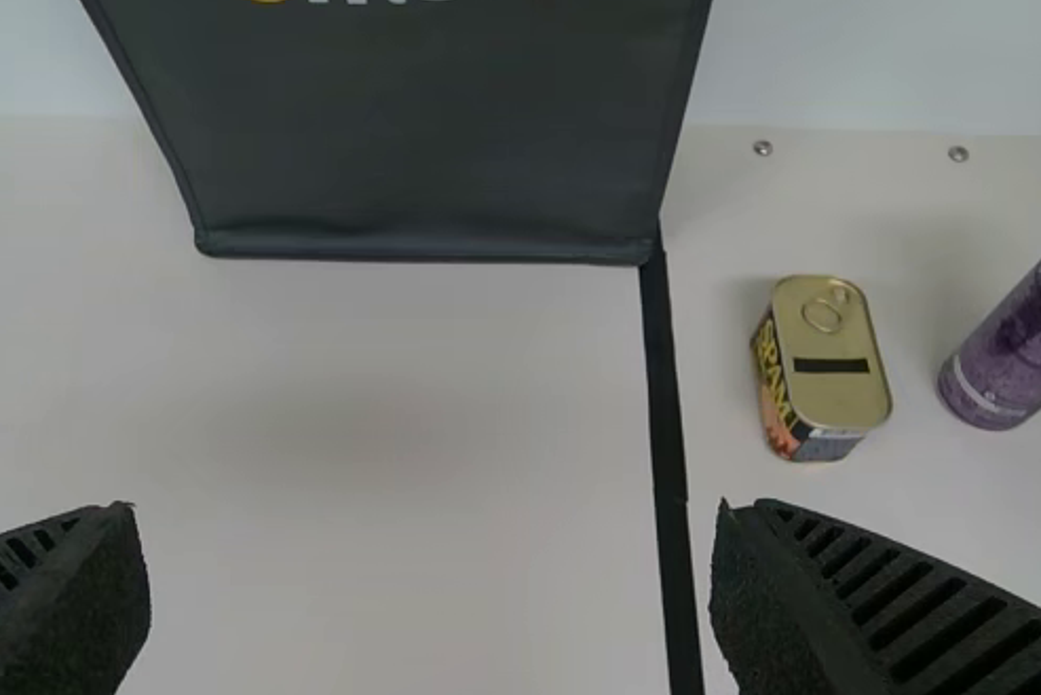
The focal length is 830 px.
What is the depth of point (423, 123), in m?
0.45
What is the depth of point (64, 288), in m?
0.53
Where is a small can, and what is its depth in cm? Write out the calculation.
Pixel: (814, 345)
Edge pixels: (807, 277), (833, 459)
Span in the image = √((833 - 807)² + (459 - 277)²) = 184 px
Physical span ≈ 10.9 cm
Depth = focal length · physical span / span in the image = 830 · 10.9 / 184 = 49.2 cm
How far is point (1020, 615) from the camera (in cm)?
8.1
